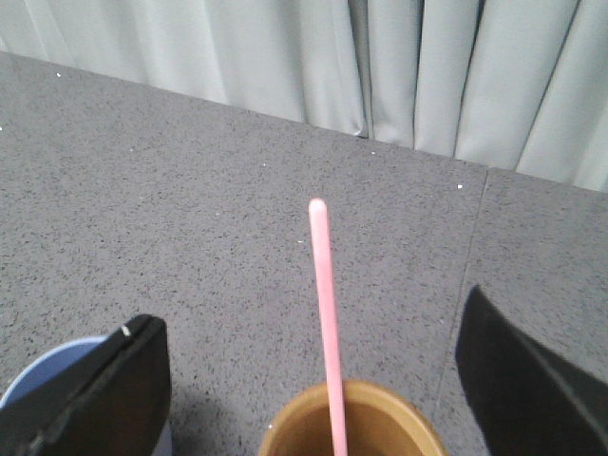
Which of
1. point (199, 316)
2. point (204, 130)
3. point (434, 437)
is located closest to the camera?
point (434, 437)

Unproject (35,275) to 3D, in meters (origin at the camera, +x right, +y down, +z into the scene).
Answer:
(-0.244, 0.053, 0.434)

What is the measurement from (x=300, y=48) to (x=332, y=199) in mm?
193

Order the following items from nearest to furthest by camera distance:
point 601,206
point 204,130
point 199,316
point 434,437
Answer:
point 434,437 → point 199,316 → point 601,206 → point 204,130

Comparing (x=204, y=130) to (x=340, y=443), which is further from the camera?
(x=204, y=130)

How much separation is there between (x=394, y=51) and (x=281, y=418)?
1.357 ft

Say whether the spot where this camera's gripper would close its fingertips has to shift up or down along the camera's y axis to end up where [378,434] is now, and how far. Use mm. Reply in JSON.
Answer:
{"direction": "down", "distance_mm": 73}

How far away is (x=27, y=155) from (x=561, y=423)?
625 mm

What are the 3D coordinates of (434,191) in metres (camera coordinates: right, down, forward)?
(0.149, -0.029, 0.523)

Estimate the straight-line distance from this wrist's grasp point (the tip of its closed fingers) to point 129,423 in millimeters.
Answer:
44

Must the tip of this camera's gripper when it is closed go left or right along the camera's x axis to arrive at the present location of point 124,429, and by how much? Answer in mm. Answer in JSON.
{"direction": "left", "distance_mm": 37}

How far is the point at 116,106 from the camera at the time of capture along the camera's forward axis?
64.7 cm

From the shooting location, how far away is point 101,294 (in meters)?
0.417

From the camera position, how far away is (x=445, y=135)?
1.814ft

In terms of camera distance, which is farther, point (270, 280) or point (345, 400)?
point (270, 280)

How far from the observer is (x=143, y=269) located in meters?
0.439

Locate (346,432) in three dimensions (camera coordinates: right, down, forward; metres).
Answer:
(0.022, 0.106, 0.232)

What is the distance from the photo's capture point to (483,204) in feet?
1.667

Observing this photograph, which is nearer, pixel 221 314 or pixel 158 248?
pixel 221 314

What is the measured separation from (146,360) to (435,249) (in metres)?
0.395

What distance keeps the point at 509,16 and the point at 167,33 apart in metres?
0.418

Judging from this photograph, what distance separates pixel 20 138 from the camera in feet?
1.937

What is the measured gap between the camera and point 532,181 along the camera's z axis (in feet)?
1.761

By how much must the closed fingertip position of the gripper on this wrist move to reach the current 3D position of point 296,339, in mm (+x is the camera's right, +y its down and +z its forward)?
(-6, 69, 268)

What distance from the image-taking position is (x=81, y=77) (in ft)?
2.318

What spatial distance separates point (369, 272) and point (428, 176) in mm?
167

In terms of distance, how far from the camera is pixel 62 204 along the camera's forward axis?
503mm
